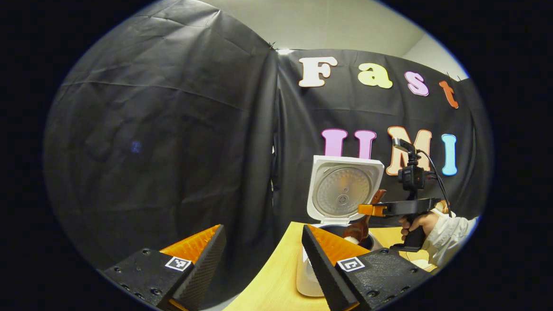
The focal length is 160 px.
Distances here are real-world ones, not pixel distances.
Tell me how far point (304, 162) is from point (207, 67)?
0.756m

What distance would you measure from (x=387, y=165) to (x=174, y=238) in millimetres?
1092

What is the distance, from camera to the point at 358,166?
0.426m

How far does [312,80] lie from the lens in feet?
3.112

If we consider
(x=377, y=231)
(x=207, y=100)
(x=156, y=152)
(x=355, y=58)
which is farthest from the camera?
(x=355, y=58)

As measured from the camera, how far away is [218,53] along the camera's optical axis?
0.463 m

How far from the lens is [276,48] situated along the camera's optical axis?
1026 millimetres

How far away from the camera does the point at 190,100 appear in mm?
403

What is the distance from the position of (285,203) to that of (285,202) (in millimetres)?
11

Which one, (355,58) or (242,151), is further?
(355,58)

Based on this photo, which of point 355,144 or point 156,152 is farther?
point 355,144

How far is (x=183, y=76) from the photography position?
13.85 inches

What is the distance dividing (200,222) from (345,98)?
108.9 cm

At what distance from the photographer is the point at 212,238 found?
0.352ft

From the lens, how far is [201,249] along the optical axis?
8.5 cm

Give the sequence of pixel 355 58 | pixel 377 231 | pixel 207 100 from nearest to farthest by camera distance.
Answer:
pixel 207 100, pixel 377 231, pixel 355 58

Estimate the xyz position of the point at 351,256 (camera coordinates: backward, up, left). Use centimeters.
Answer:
(-7.5, -7.9, -5.5)

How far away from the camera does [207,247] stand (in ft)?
0.296

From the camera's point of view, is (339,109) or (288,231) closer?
(288,231)

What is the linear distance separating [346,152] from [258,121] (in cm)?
56.0

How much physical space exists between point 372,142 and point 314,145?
376mm

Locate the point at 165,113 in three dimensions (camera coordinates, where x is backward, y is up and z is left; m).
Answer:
(-0.328, 0.138, 0.309)

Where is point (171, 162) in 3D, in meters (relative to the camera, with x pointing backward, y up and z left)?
(-0.365, -0.021, 0.302)
